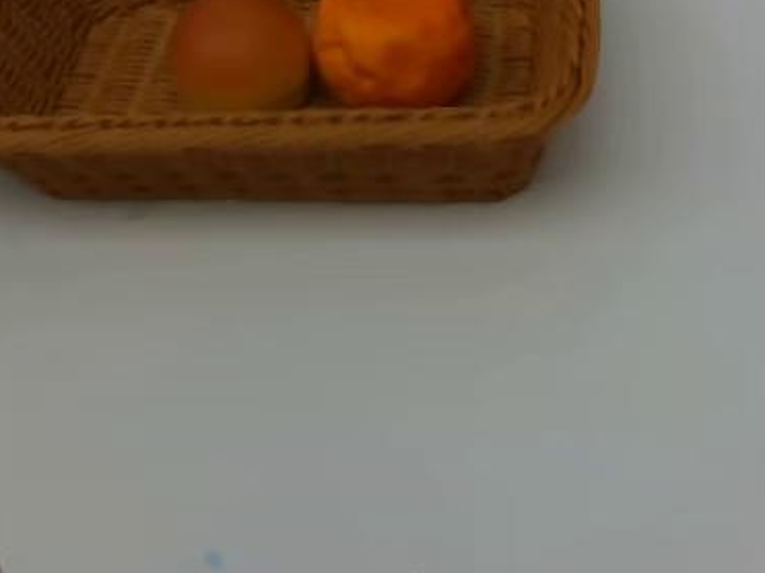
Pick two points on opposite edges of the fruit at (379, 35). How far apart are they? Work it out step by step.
Physical size: about 7.2 cm
Endpoints: (314, 35), (475, 35)
Apparent size = 475 - 314 = 161 px
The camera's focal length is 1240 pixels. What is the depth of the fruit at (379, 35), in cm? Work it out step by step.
Distance = focal length * physical size / apparent size = 1240 * 7.2 / 161 = 55.5 cm
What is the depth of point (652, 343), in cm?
48.6
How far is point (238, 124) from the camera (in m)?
0.508
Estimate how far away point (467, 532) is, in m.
0.435
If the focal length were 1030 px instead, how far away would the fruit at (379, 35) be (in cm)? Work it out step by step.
Distance = focal length * physical size / apparent size = 1030 * 7.2 / 161 = 46.1 cm
